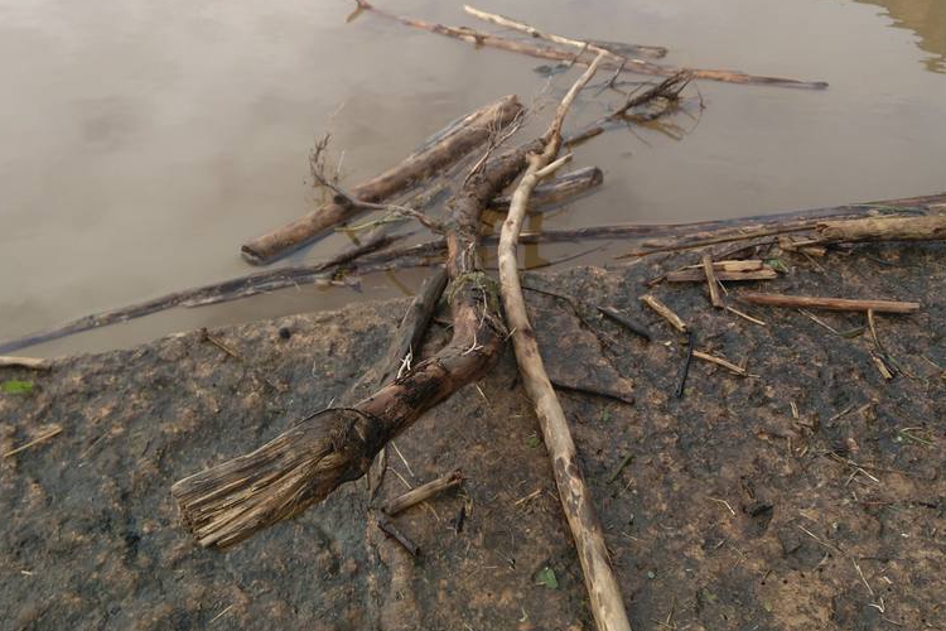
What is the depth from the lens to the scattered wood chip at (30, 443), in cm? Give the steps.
Opposite edges: (5, 459), (61, 426)
Physical size across the line of sight ~ 15.9 cm
Size in pixels = sqrt((61 - 5)**2 + (459 - 426)**2) = 65 px
Focal length ~ 1060 px
Depth = focal length * physical size / size in pixels = 1060 * 15.9 / 65 = 259.3 cm
